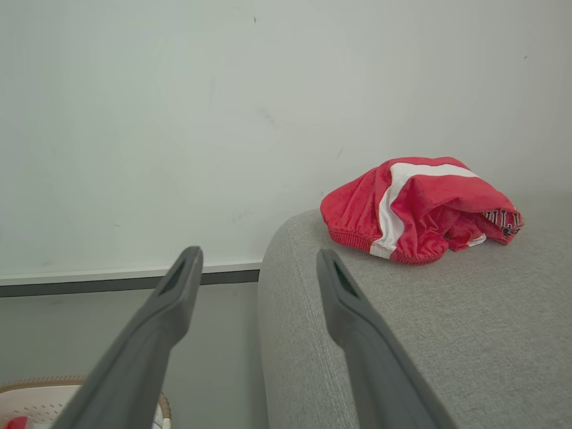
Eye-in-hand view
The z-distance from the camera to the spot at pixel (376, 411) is 5.9 cm.
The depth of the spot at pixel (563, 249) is 30.6 cm.
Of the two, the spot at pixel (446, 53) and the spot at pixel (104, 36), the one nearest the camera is the spot at pixel (104, 36).
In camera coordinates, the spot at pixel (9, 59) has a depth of 48.3 cm.
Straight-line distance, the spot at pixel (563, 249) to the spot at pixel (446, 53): 45.7 cm.
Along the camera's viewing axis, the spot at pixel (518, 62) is 63.0 cm out.
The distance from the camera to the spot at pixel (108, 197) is 62.5 cm.
